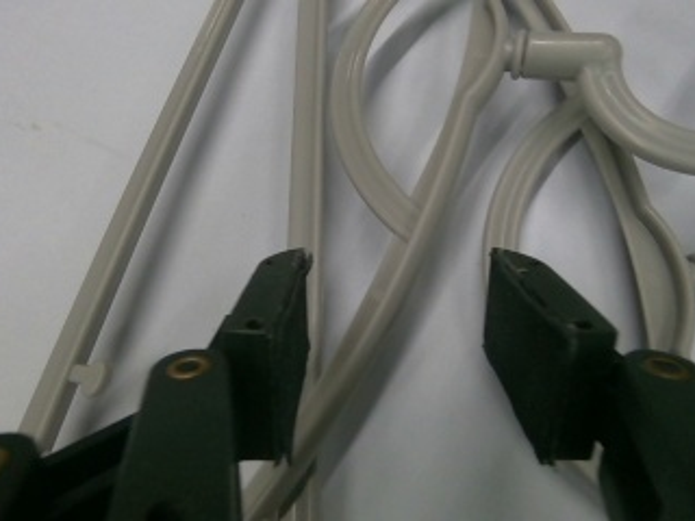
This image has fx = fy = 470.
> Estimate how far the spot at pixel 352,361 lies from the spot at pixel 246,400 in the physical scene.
The vector from the spot at pixel 246,400 to the spot at pixel 352,361 has a length of 0.048 m.
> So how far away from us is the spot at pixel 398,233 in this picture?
The scene depth at the spot at pixel 398,233 is 0.125 m.
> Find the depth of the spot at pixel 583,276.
Looking through the camera, the spot at pixel 583,276 is about 0.132 m away.
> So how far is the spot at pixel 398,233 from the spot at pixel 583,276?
In the real scene, the spot at pixel 398,233 and the spot at pixel 583,276 are separated by 0.055 m, point to point.
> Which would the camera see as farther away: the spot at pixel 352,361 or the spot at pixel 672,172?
In this photo, of the spot at pixel 352,361 and the spot at pixel 672,172, the more distant one is the spot at pixel 672,172.
